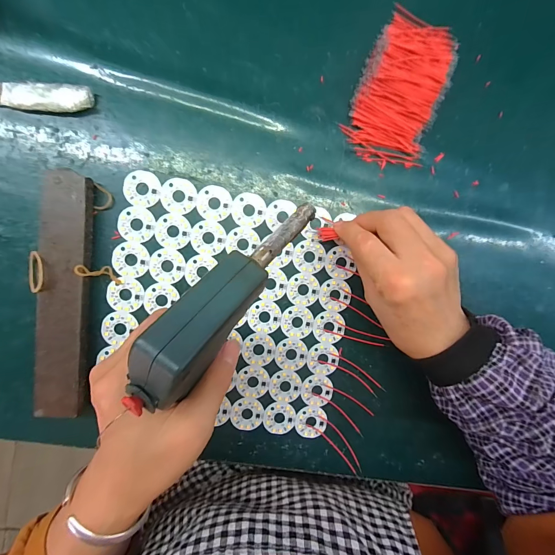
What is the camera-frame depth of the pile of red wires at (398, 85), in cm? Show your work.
Edge pixels: (424, 21), (365, 161)
True span across the line of sight ≈ 13.5 cm
Span in pixels = √((424 − 365)² + (161 − 21)²) = 152 px
Focal length ≈ 320 px
Depth = focal length × true span / span in pixels = 320 × 13.5 / 152 = 28.4 cm
